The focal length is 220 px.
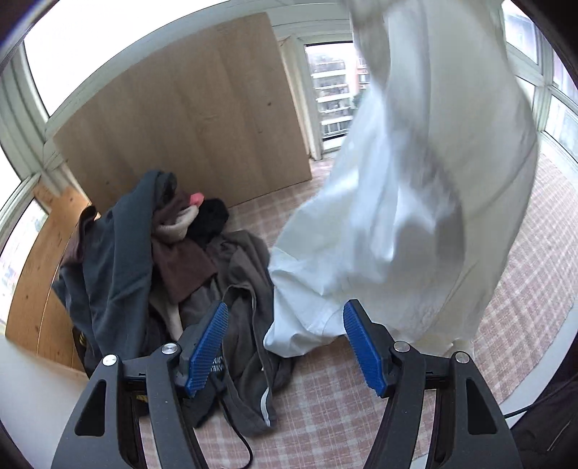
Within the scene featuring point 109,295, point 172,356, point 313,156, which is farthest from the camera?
point 313,156

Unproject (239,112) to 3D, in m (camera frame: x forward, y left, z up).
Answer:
(0.397, 0.097, 0.274)

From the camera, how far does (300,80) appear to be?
1.398 feet

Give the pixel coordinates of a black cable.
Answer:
(238, 429)

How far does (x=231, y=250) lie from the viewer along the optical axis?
1.385 ft

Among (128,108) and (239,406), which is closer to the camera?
(239,406)

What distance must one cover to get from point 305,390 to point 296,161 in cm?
47.0

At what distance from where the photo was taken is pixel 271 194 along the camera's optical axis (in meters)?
0.539

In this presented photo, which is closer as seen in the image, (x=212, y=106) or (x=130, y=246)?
(x=130, y=246)

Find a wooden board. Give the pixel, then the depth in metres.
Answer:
[188,118], 0.377 metres

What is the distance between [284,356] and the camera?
0.939 ft

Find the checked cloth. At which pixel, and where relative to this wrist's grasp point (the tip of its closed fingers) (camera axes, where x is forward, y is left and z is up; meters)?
(343, 415), offset (0.106, -0.080, -0.205)

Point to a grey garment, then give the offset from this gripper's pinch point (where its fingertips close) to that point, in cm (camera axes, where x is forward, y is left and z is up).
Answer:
(249,288), offset (20.7, 5.7, -3.5)

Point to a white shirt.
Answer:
(415, 202)

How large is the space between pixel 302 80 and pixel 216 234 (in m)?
0.415

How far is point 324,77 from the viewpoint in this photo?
0.479 metres

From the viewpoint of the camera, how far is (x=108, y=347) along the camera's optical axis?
20.8 centimetres

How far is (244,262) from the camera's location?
15.06 inches

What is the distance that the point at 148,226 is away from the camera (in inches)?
11.15

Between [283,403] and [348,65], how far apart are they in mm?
777

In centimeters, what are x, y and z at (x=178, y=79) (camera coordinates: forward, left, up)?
(31.3, 21.4, 32.7)

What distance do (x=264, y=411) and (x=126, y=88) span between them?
633 mm
